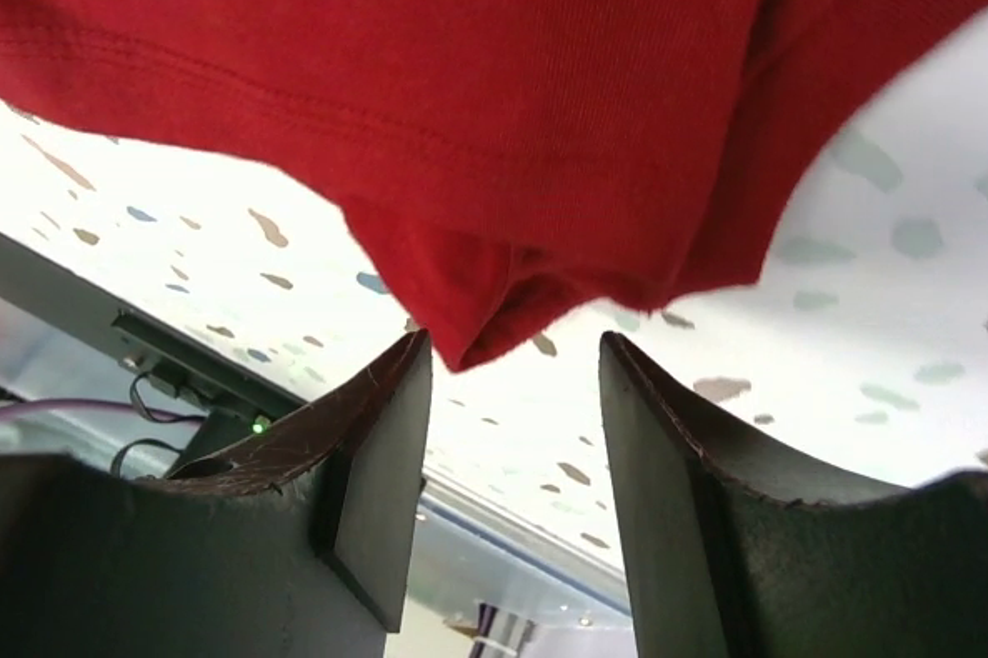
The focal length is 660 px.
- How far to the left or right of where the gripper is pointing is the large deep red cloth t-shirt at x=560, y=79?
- Right by 0.8 centimetres.
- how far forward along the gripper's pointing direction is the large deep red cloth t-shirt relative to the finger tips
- 0.8 centimetres.
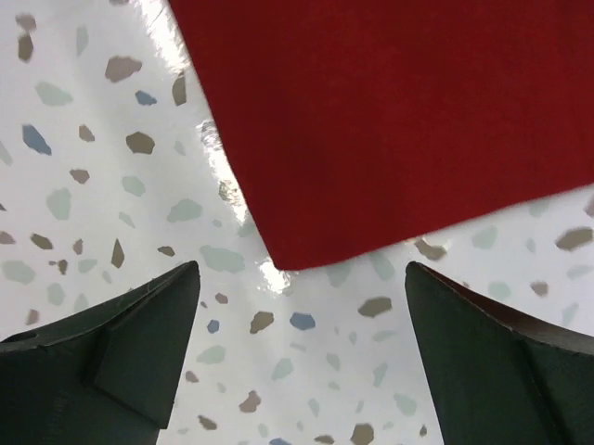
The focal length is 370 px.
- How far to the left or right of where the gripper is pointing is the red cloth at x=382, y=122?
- Right by 4.2 centimetres.
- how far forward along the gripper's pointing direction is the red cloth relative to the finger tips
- 8.0 centimetres.
